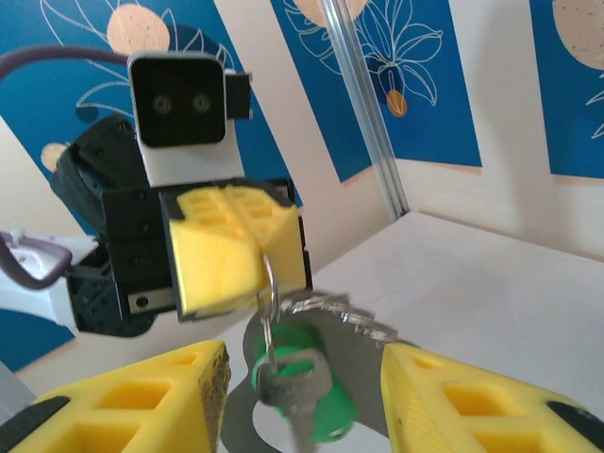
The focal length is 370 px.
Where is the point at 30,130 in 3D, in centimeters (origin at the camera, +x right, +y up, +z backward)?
(-45.1, 16.0, -61.5)

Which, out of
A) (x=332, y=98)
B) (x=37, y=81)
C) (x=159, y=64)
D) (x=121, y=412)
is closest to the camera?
(x=121, y=412)

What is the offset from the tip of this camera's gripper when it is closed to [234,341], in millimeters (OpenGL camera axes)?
(-130, -192, -635)

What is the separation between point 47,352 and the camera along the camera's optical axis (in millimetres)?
698

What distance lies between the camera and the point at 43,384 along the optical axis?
2.322 ft

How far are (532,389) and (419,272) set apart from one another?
2.143 feet

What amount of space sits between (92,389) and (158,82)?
0.137 metres

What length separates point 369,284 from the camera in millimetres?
718

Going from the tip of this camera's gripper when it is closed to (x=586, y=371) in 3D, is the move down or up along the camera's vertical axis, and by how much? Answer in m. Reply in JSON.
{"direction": "down", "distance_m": 0.132}

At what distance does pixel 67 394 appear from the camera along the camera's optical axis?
0.215 feet

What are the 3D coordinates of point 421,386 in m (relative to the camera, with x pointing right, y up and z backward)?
(0.023, -0.030, -0.068)

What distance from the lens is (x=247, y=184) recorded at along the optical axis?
0.182 meters

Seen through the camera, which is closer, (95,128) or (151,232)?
(151,232)

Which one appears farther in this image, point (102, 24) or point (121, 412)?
point (102, 24)

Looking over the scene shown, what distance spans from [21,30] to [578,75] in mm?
812

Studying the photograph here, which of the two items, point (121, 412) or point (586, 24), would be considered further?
point (586, 24)

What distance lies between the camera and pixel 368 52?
0.783 meters

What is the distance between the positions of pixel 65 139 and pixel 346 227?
616 millimetres

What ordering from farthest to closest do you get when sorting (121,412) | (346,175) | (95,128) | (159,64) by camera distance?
(346,175) > (95,128) > (159,64) > (121,412)

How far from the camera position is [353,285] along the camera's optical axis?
29.09 inches

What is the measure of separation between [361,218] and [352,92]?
0.304 metres

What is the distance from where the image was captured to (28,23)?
58.4 cm

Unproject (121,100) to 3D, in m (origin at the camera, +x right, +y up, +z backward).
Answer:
(-0.321, 0.226, -0.660)

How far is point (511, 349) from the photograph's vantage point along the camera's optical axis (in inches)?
18.85

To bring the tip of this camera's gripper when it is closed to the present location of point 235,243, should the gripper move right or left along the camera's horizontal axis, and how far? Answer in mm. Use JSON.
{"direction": "left", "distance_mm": 22}

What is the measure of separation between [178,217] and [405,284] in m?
0.599

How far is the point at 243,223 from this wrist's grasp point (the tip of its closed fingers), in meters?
0.057
